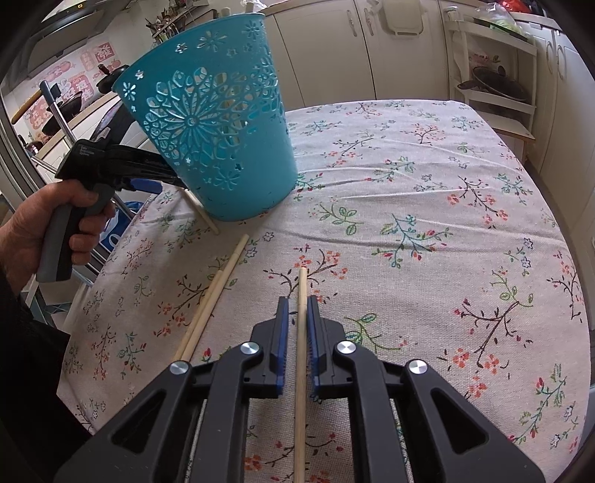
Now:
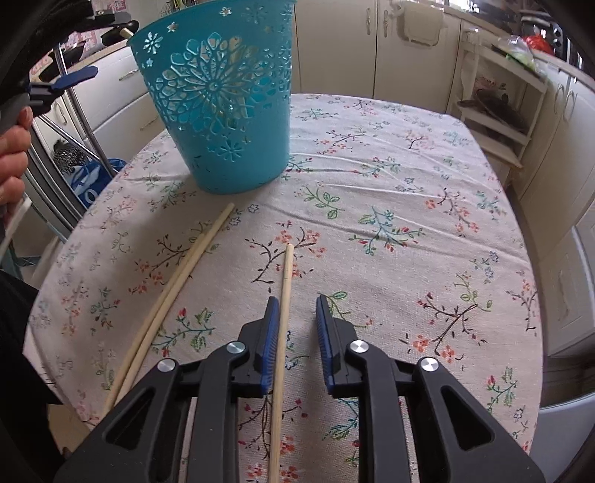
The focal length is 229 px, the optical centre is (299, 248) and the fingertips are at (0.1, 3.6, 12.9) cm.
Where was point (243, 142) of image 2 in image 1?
[236, 170]
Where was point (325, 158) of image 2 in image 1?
[335, 170]
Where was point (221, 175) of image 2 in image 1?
[223, 204]
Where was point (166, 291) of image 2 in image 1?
[190, 332]
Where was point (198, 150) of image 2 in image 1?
[197, 182]
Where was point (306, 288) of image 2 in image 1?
[331, 314]
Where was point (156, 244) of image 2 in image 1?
[176, 285]
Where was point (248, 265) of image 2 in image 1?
[268, 297]
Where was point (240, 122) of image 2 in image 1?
[228, 151]
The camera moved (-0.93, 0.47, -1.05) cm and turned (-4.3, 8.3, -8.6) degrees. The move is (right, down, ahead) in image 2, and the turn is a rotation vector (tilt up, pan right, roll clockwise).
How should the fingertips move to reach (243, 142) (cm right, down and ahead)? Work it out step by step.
In image 1: (236, 170)
Lens distortion: too large to triangulate
Estimated depth ≈ 15.7 cm
Right of the camera ≈ -4.2 cm
Down from the camera ≈ -8.1 cm
Offset = (right, down, depth) - fingertips = (-4.2, -8.1, 15.7) - (0.1, 3.6, 12.9) = (-4.3, -11.7, 2.8) cm
Between the fingers? no
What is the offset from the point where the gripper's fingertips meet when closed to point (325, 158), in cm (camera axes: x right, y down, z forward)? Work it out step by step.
In image 1: (335, 170)
Lens distortion: too large to triangulate
Estimated depth ≈ 21.4 cm
Right of the camera ≈ 2.6 cm
Down from the camera ≈ -9.0 cm
Offset = (right, down, depth) - fingertips = (2.6, -9.0, 21.4) - (0.1, 3.6, 12.9) = (2.5, -12.6, 8.5) cm
Between the fingers? no
